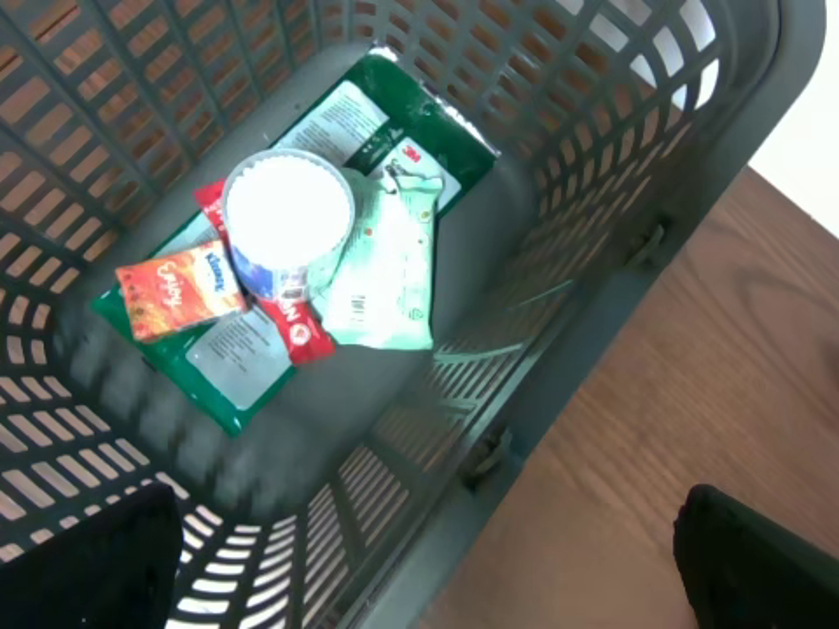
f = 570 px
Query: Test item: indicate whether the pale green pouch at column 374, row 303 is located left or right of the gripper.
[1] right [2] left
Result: 2
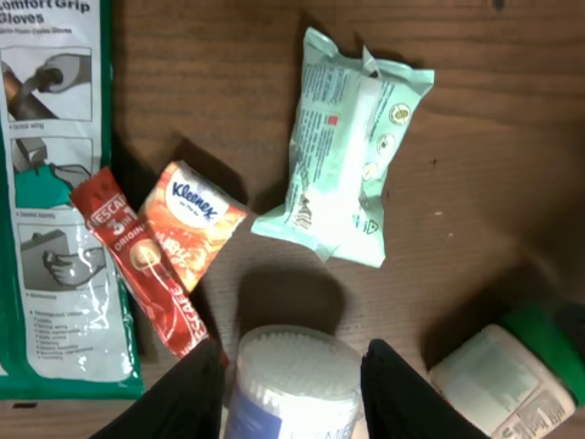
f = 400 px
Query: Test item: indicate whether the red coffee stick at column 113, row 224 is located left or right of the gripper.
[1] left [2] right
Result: 1
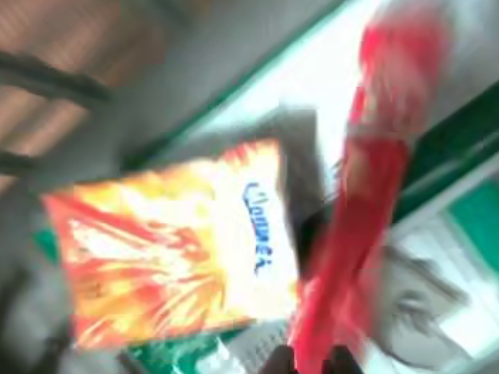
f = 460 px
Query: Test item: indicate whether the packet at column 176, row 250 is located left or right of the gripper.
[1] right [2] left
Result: 2
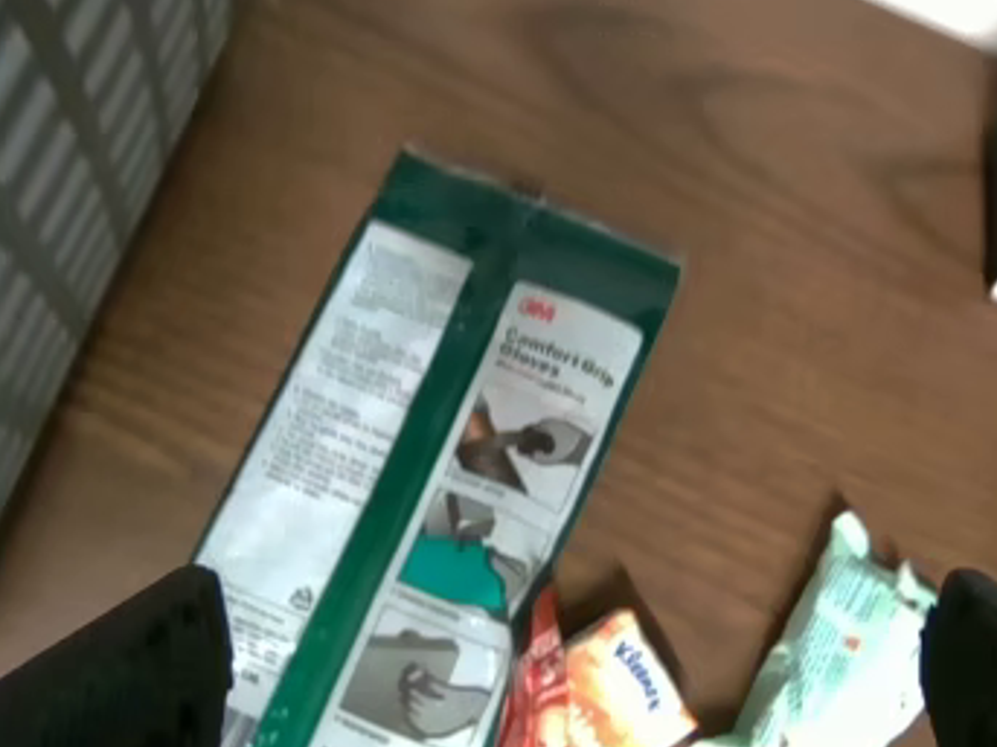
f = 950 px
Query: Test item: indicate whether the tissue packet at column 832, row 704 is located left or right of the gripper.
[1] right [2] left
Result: 1
